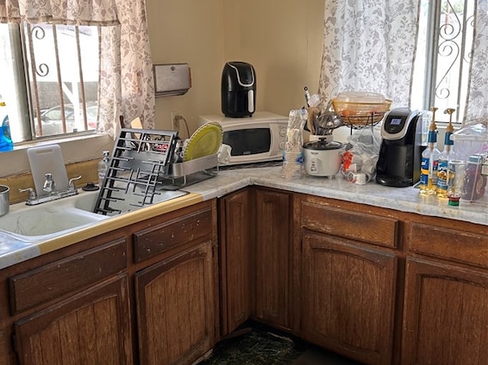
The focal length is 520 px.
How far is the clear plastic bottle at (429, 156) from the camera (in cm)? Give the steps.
Endpoints: (433, 107), (426, 195)
Physical size ≈ 37.5 cm
Size in the image = √((433 - 426)² + (195 - 107)²) = 88 px
Depth = focal length × physical size / size in the image = 520 × 37.5 / 88 = 221.6 cm
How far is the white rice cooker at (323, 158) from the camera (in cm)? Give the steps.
Endpoints: (303, 152), (343, 152)
Physical size ≈ 19.0 cm
Size in the image = 343 - 303 = 40 px
Depth = focal length × physical size / size in the image = 520 × 19.0 / 40 = 247.0 cm
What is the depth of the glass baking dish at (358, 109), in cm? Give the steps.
Endpoints: (332, 107), (391, 107)
Physical size ≈ 28.2 cm
Size in the image = 391 - 332 = 59 px
Depth = focal length × physical size / size in the image = 520 × 28.2 / 59 = 248.5 cm
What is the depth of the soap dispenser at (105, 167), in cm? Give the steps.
Endpoints: (108, 151), (98, 186)
Physical size ≈ 17.1 cm
Size in the image = √((108 - 98)² + (186 - 151)²) = 36 px
Depth = focal length × physical size / size in the image = 520 × 17.1 / 36 = 247.0 cm
